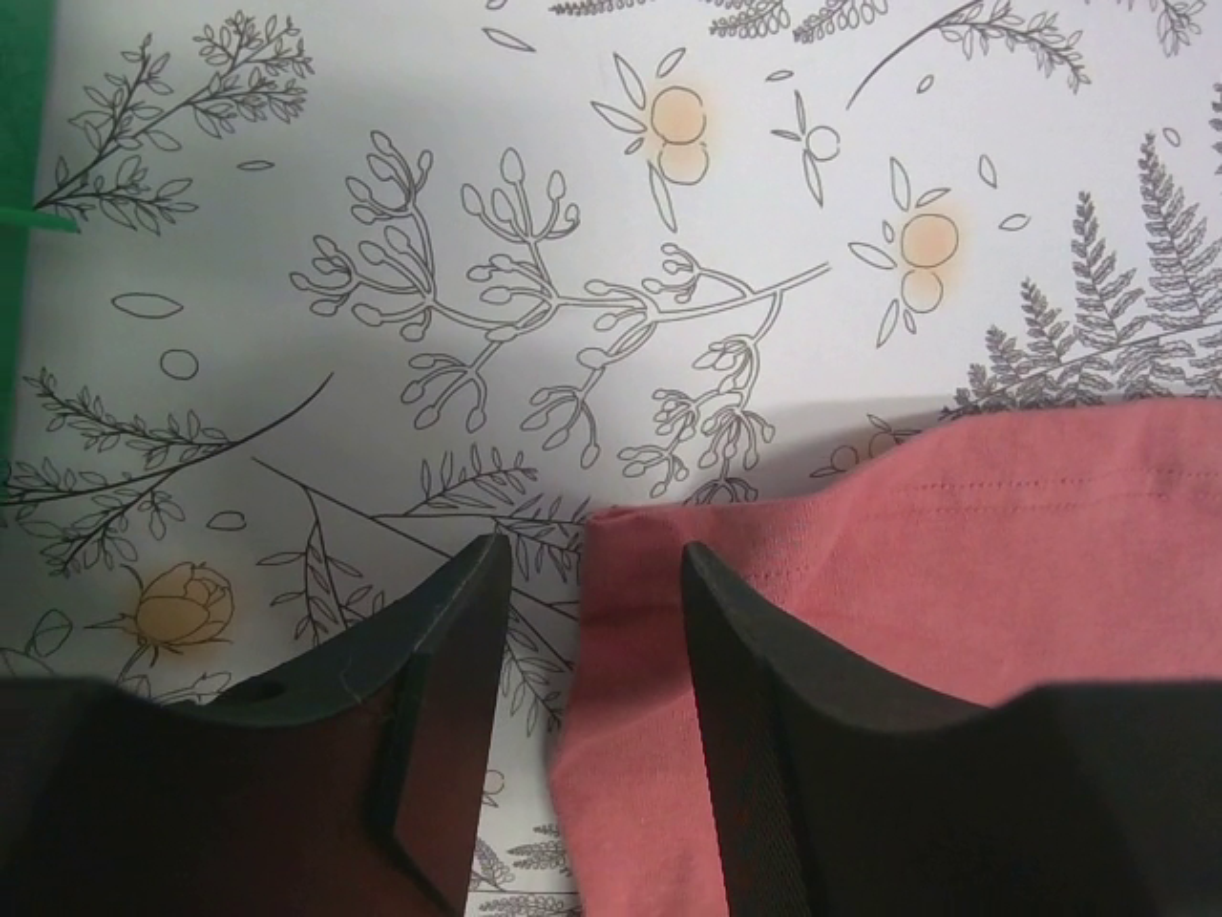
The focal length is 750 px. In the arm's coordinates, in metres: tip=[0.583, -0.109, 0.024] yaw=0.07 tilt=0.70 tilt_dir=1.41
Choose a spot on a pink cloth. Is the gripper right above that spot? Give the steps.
Pink cloth: at (1012, 553)
Spot straight below the gripper: (585, 550)
Offset right in the image: about 0.100 m
Offset up in the image: about -0.007 m
Image right, in the arm's axes = (cos(yaw), sin(yaw)) = (cos(0.07), sin(0.07)) = (0.998, 0.070)
Image up, in the arm's axes = (-sin(yaw), cos(yaw)) = (-0.070, 0.998)
Move = offset right * image right + offset up * image up = 0.100 * (0.998, 0.070) + (-0.007) * (-0.070, 0.998) = (0.100, 0.000) m
New position = tip + move = (0.583, -0.109) + (0.100, 0.000) = (0.683, -0.109) m
Length of the move = sqrt(0.100^2 + 0.000^2) = 0.100 m
Lined up (within 0.02 m)? 0.100 >= 0.02, so no
